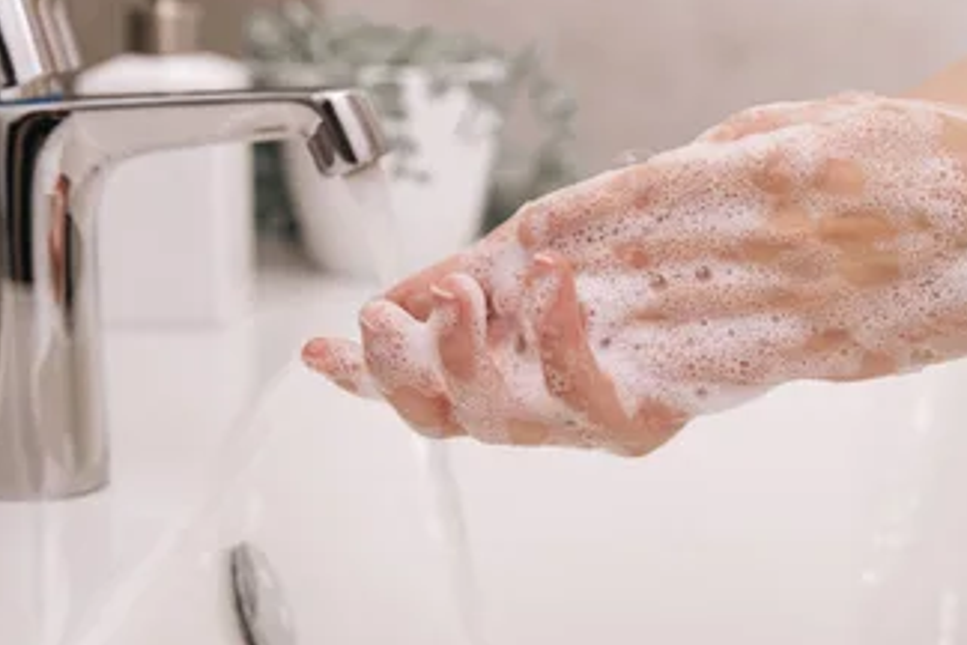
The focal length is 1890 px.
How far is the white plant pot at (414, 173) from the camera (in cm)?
104.9
